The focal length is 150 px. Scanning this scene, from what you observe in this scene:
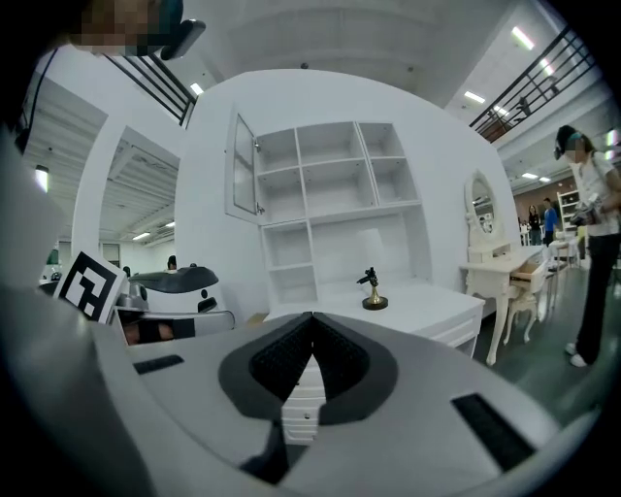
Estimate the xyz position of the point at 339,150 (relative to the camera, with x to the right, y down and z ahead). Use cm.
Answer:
(21.1, -76.2, 105.7)

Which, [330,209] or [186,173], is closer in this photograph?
[330,209]

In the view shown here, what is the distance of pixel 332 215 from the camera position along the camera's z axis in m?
0.848

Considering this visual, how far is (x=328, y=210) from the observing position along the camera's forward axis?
1057 millimetres

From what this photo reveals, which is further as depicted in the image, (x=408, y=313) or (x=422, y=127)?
(x=422, y=127)

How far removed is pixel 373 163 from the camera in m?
0.848

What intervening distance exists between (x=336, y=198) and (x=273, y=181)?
1.538 ft

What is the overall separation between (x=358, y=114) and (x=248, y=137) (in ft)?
3.376

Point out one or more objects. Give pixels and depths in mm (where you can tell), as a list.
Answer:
- lamp (374, 290): 690 mm
- mirror (482, 205)
- standing person (594, 228)

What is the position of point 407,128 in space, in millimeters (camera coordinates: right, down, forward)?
(884, -1098, 1020)

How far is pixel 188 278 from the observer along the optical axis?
2.167 feet

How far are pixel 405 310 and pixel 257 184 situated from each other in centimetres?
104.8

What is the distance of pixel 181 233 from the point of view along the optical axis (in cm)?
117.2

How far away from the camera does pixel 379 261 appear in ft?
2.072

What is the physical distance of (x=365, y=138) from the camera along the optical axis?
38.07 inches

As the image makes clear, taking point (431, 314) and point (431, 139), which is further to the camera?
point (431, 139)

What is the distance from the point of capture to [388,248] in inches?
40.06

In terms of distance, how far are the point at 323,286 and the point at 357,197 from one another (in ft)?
2.304
